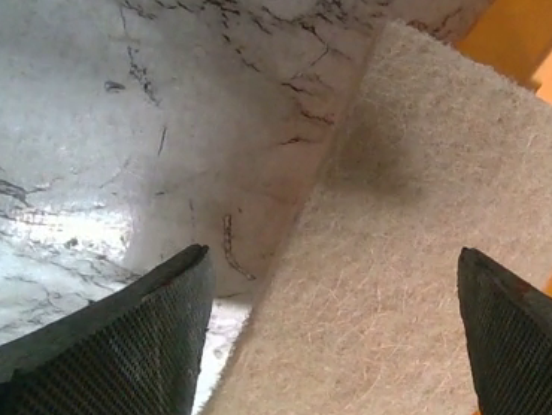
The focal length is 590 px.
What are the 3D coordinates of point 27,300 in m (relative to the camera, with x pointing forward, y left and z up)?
(0.217, 0.087, -0.033)

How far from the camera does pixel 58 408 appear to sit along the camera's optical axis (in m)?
0.07

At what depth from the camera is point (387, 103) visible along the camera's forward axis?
147 mm

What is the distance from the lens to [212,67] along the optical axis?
0.20m

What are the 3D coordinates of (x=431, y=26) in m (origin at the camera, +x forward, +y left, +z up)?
(0.225, -0.062, 0.072)

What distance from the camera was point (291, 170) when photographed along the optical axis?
230mm

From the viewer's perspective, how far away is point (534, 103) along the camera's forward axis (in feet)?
0.53

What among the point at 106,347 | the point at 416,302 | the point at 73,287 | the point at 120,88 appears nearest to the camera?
the point at 106,347

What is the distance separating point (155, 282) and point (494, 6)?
6.93 inches

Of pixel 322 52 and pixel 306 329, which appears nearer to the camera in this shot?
pixel 306 329

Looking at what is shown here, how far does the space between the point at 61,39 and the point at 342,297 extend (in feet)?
0.38

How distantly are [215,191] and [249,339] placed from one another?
0.251ft

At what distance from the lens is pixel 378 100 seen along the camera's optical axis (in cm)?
14.6

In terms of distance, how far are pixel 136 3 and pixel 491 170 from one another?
12.3 centimetres

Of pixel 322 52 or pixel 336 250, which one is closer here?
pixel 336 250

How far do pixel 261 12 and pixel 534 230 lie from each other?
0.12 m

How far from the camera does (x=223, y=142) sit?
217mm

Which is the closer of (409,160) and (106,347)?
(106,347)

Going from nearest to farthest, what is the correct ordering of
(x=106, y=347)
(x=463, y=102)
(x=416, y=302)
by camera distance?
(x=106, y=347)
(x=463, y=102)
(x=416, y=302)

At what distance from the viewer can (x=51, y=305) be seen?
0.22m

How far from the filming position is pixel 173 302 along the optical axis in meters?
0.12

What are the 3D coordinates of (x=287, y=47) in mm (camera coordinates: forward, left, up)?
(210, -4, 58)

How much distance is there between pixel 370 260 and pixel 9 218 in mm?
122
